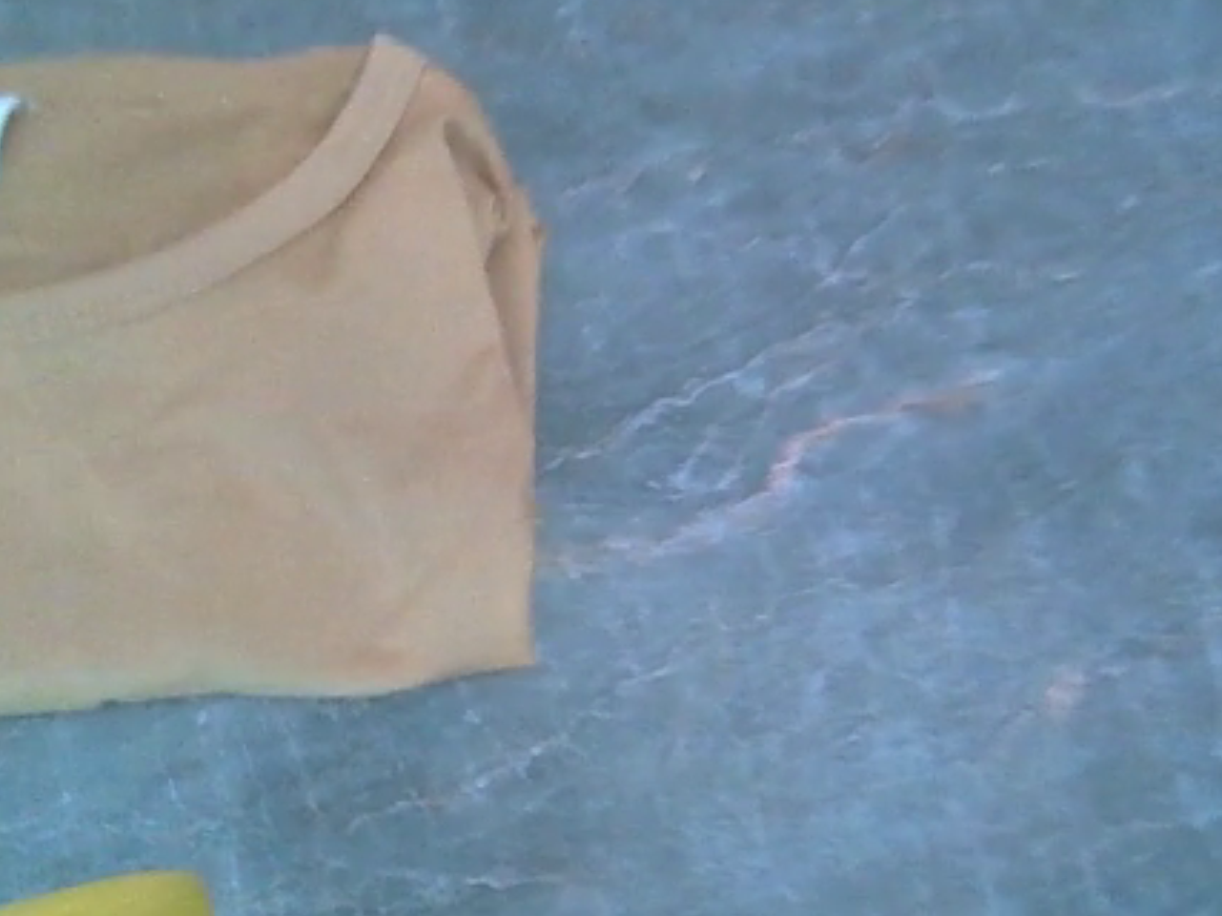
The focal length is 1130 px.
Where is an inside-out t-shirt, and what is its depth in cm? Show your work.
Pixel: (164, 453)
Edges: (167, 57), (207, 691)
Apparent size = sqrt((207 - 167)**2 + (691 - 57)**2) = 635 px
Real size ~ 15.9 cm
Distance from the camera = focal length * real size / apparent size = 1130 * 15.9 / 635 = 28.3 cm
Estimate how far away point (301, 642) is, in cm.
26.7
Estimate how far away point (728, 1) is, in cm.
36.6
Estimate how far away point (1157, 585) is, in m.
0.371
